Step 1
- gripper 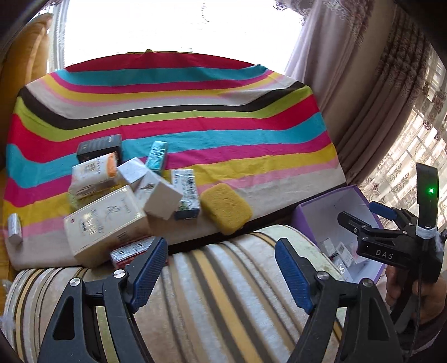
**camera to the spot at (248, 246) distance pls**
About 0.195 meters.

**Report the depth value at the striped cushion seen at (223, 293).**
About 0.134 meters.

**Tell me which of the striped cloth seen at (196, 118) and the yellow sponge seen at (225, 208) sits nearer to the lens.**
The yellow sponge.

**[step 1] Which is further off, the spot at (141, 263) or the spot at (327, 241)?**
The spot at (327, 241).

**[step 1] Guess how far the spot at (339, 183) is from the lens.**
About 0.388 meters.

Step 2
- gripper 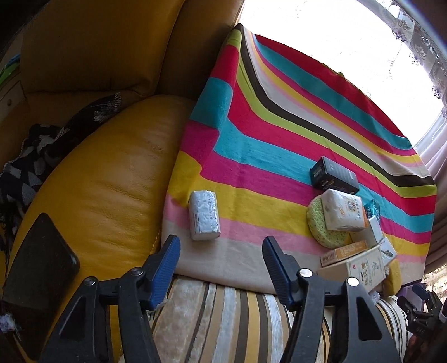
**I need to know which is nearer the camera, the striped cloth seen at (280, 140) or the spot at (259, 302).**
The spot at (259, 302).

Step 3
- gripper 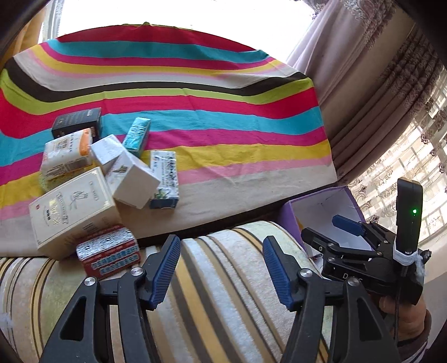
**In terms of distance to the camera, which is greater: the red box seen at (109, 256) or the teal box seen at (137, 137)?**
The teal box.

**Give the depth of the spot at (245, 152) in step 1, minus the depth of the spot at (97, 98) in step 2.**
0.142 meters.

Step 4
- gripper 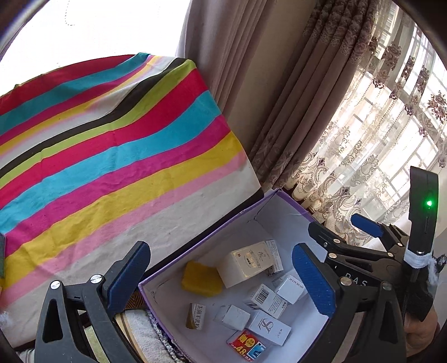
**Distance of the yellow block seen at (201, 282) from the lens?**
About 0.254 meters.

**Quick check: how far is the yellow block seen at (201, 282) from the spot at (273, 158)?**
About 0.831 meters.

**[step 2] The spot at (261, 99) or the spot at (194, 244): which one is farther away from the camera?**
The spot at (261, 99).

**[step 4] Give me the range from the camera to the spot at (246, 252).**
About 0.270 meters.

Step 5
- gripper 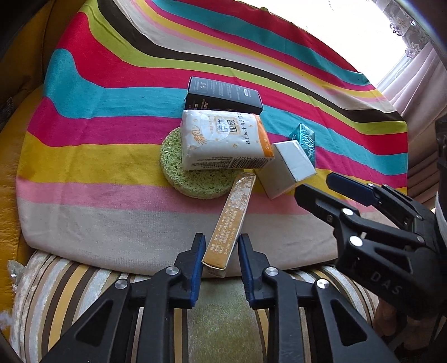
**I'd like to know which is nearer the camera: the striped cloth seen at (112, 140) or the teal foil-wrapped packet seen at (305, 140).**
The striped cloth.

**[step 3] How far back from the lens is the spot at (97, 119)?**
About 0.182 meters.

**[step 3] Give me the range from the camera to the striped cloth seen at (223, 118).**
About 0.349 meters.

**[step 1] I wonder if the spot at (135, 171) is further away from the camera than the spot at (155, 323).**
Yes.

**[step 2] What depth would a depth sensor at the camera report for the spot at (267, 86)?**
About 0.341 meters.

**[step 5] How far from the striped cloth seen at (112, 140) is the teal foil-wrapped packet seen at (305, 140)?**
About 0.214 meters.

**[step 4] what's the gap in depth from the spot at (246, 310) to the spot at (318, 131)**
About 0.458 meters.

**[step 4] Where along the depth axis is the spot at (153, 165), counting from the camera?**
About 0.279 meters.

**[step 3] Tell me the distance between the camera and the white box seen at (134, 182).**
About 0.151 meters.

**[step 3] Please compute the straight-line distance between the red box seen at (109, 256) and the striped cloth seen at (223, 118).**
About 0.334 meters.

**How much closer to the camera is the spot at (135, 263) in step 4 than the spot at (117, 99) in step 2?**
0.122 meters.

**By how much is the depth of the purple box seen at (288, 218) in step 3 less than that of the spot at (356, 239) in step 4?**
0.569 meters.

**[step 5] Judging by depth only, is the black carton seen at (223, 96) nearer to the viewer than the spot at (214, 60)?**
Yes.

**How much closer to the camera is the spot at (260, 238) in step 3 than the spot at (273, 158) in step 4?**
0.743 meters.

